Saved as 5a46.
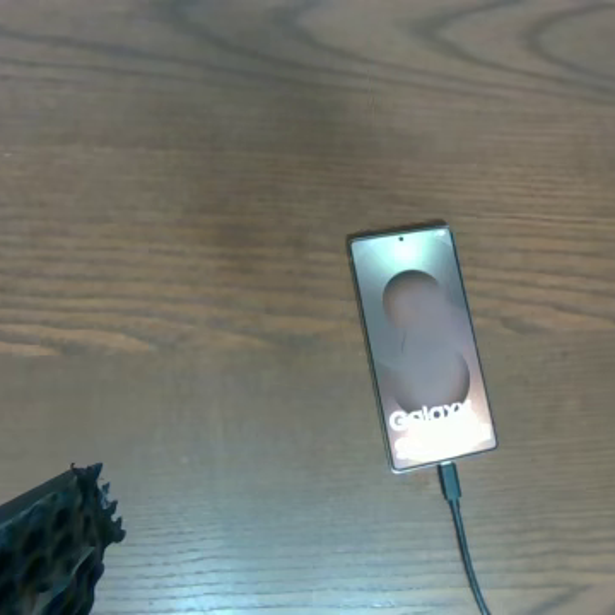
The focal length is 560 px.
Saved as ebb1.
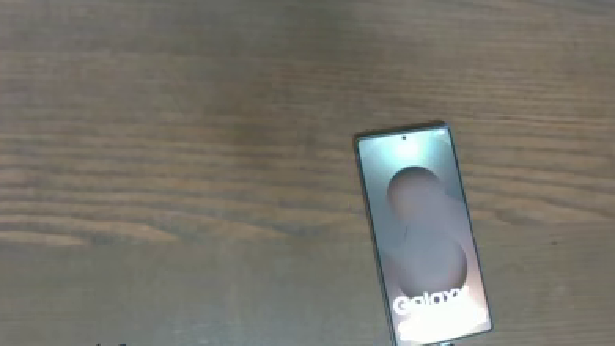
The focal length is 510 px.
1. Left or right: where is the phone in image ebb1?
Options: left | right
right
